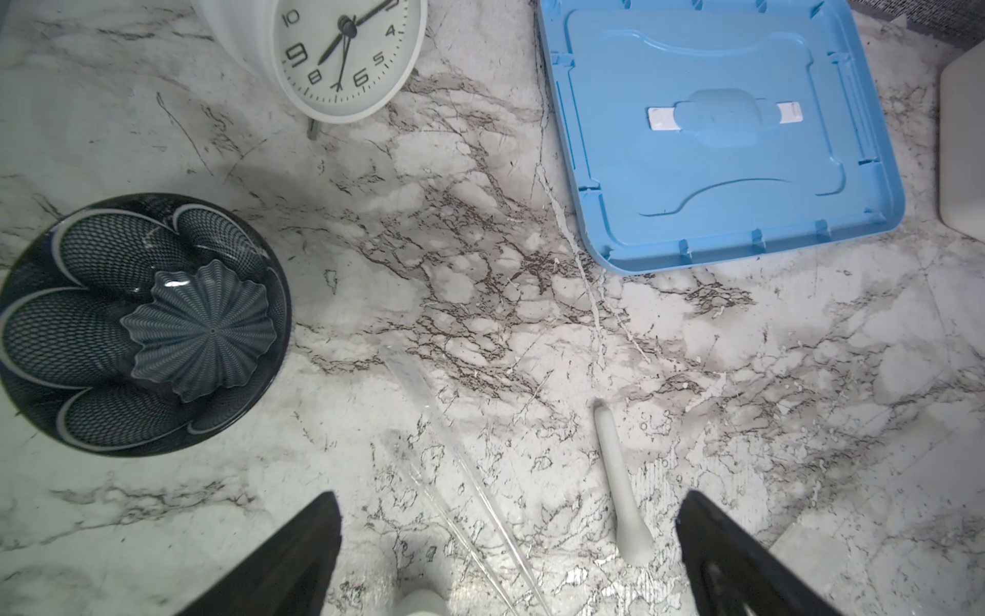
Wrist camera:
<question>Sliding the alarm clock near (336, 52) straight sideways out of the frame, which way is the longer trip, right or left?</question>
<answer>Right.</answer>
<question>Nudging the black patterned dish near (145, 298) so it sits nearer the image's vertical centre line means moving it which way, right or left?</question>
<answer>Right.</answer>
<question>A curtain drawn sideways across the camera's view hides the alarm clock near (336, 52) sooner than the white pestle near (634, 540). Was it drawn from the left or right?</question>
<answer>Left.</answer>
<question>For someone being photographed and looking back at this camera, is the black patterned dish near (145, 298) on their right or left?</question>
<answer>Right.</answer>
